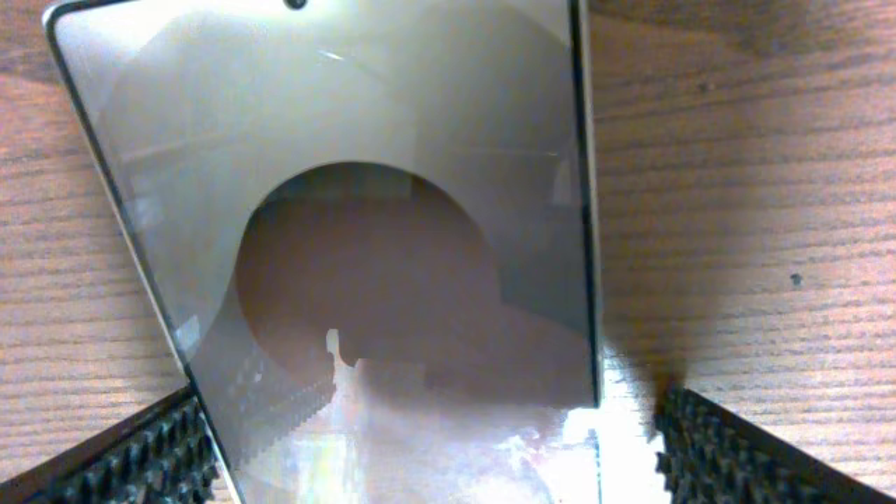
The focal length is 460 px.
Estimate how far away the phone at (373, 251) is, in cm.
8.6
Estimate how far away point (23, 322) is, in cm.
9.0
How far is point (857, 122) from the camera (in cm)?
7.5
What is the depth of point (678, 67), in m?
0.07
